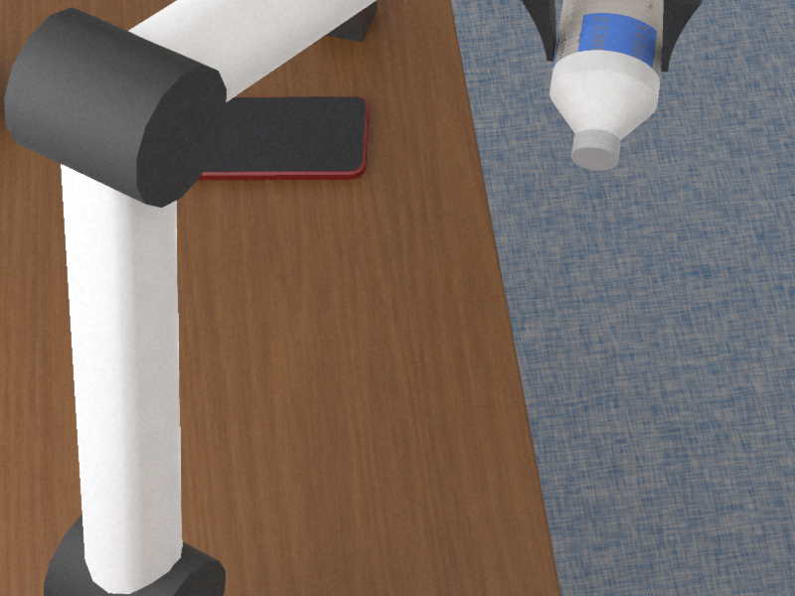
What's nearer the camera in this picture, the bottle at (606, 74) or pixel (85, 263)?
pixel (85, 263)
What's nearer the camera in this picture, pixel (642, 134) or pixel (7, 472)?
pixel (7, 472)
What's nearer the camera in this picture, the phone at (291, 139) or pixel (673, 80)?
phone at (291, 139)
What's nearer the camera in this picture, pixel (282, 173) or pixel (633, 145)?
pixel (282, 173)
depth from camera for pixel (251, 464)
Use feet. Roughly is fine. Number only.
5
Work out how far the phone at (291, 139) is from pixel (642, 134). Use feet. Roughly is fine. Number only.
4
